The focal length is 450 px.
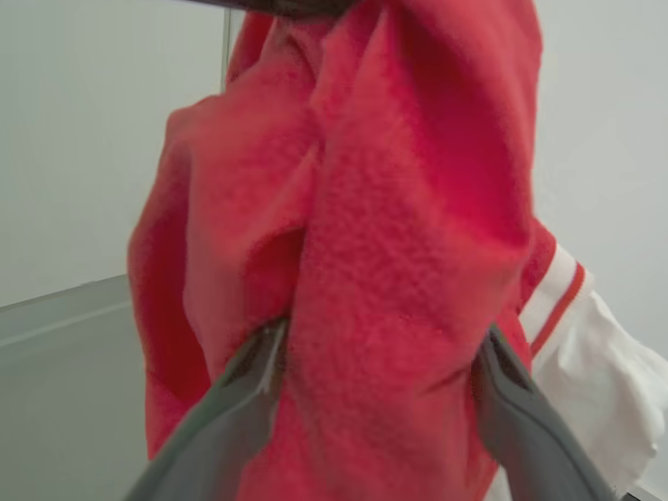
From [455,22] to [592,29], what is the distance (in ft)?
2.059

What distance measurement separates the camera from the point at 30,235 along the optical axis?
70.6cm

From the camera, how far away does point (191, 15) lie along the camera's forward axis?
764 millimetres

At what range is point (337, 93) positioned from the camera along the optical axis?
9.3 centimetres

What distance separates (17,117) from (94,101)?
10.2 centimetres

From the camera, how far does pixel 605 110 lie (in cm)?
57.1

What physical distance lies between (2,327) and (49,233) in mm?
155

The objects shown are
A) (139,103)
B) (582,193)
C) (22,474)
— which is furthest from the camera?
(139,103)

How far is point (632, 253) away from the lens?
575 mm

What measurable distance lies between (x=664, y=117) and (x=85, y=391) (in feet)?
2.627

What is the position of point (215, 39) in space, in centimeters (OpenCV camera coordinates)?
(-19.9, -35.6, 81.1)

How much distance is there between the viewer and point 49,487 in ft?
1.390

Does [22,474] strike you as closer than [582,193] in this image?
Yes

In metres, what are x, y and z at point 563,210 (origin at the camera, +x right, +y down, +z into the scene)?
(0.340, -0.062, 0.633)

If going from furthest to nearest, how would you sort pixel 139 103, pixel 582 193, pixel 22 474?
1. pixel 139 103
2. pixel 582 193
3. pixel 22 474

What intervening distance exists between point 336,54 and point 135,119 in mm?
752

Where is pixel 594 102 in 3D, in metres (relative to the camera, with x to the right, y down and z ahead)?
(0.349, -0.201, 0.579)

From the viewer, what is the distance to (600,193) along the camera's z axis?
59.1cm

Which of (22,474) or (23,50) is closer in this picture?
(22,474)

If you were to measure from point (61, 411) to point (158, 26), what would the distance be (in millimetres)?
573

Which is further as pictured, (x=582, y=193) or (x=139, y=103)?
(x=139, y=103)

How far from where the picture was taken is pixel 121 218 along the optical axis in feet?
2.612

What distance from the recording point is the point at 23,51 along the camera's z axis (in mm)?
628
